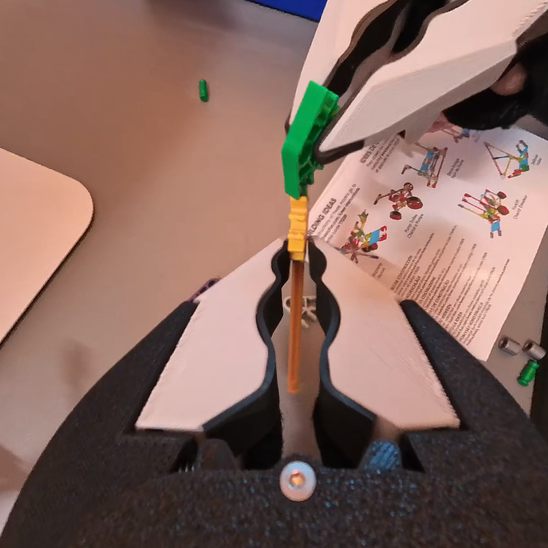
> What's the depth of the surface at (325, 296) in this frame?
4.0 in
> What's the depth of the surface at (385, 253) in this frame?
8.3 in
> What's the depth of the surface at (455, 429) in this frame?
2.3 in
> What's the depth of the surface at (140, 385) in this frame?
2.9 in
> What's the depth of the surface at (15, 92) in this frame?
10.3 in
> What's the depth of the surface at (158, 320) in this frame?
8.1 in
